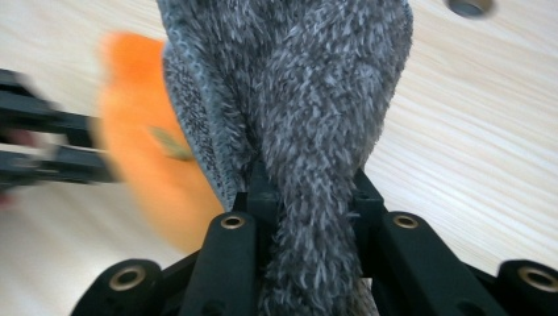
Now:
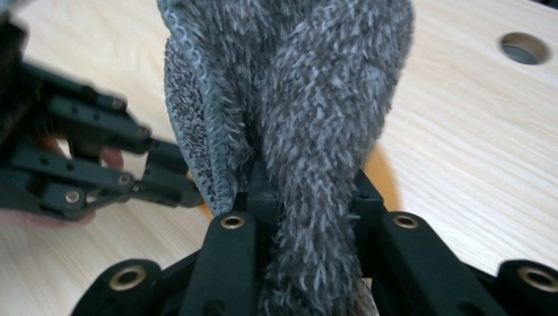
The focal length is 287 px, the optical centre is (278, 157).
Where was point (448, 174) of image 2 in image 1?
[396, 136]
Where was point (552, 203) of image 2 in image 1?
[497, 154]
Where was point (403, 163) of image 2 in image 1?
hidden
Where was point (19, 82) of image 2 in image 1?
out of view
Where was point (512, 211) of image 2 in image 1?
[460, 166]
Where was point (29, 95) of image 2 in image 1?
out of view
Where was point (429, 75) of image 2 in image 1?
hidden
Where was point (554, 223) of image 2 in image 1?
[500, 173]
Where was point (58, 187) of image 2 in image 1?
out of view
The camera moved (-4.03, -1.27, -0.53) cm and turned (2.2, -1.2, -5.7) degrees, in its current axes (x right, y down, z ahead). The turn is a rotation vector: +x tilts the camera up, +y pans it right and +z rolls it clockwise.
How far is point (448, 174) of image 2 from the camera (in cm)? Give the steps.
Match in image 1: (396, 136)
Lens distortion: small
Corrected for the turn = (396, 136) rotated by (-2.2, 1.2, 5.7) degrees = (404, 159)
Disparity in x = 404 - 448 = -44 px
Pixels from centre = 404 - 278 = 126 px
Depth = (focal length * move right - pixels from centre * move ahead) / disparity = (287 * (-4.03) - 126 * (-0.53)) / (-44) = (-1156.61 - (-66.78)) / (-44) = -1089.83 / (-44) = 24.8 cm
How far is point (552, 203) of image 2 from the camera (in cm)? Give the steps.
Match in image 1: (497, 154)
Lens distortion: small
Corrected for the turn = (497, 154) rotated by (-2.2, 1.2, 5.7) degrees = (506, 188)
Disparity in x = 506 - 552 = -46 px
Pixels from centre = 506 - 278 = 228 px
Depth = (focal length * move right - pixels from centre * move ahead) / disparity = (287 * (-4.03) - 228 * (-0.53)) / (-46) = (-1156.61 - (-120.84)) / (-46) = -1035.77 / (-46) = 22.5 cm
